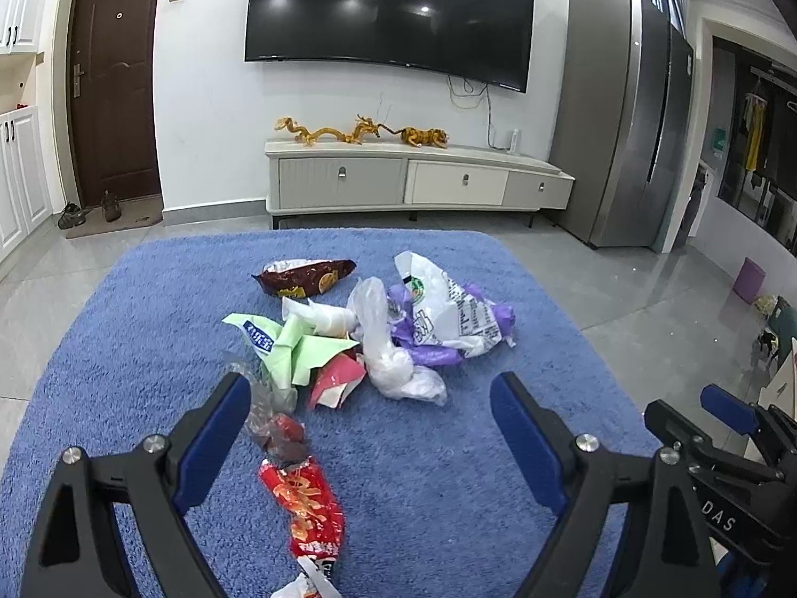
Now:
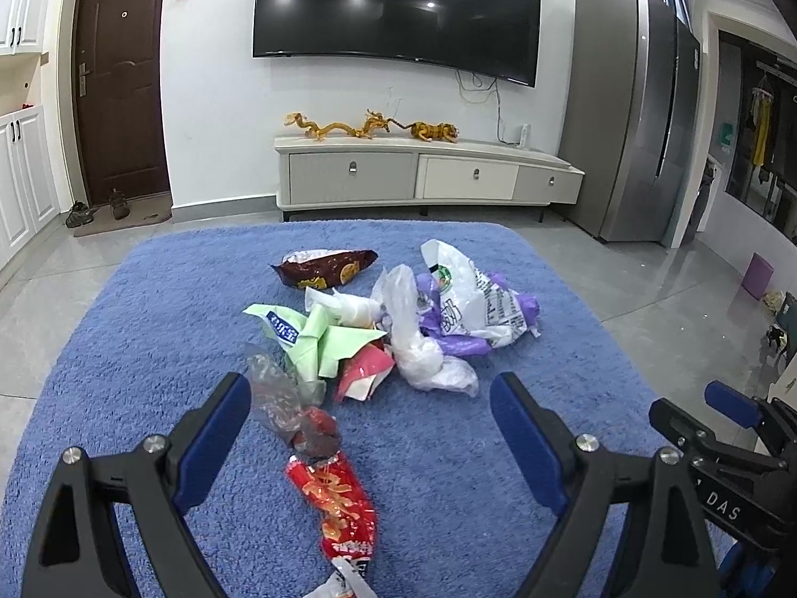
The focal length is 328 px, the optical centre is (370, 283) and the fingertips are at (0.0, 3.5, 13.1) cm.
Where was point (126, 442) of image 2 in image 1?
[112, 444]
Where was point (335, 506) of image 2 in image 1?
[303, 508]
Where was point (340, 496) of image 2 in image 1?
[308, 499]
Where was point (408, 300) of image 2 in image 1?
[379, 312]
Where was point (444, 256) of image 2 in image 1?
[417, 267]
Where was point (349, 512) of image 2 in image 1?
[316, 514]
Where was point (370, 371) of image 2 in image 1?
[341, 380]
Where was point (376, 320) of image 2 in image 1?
[350, 329]
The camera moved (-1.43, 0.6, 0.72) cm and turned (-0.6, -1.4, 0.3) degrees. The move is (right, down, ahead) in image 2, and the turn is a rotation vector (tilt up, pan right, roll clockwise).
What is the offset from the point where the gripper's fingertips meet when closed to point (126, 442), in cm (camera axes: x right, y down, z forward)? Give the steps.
Same point in image 1: (112, 444)
Lens distortion: too large to triangulate
Depth by eye ≈ 16.5 cm
Right of the camera ≈ -17.5 cm
Down from the camera ≈ 11.4 cm
From the fingertips = (right, down, depth) − fingertips = (-17.5, 11.4, 16.5) − (0.0, 3.5, 13.1) = (-17.5, 7.9, 3.4) cm
Between the fingers? no
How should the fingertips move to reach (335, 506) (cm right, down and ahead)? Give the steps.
Same point in image 1: (303, 508)
Lens distortion: too large to triangulate
Depth by eye ≈ 13.7 cm
Right of the camera ≈ -1.8 cm
Down from the camera ≈ 11.2 cm
From the fingertips = (right, down, depth) − fingertips = (-1.8, 11.2, 13.7) − (0.0, 3.5, 13.1) = (-1.8, 7.7, 0.6) cm
Between the fingers? no
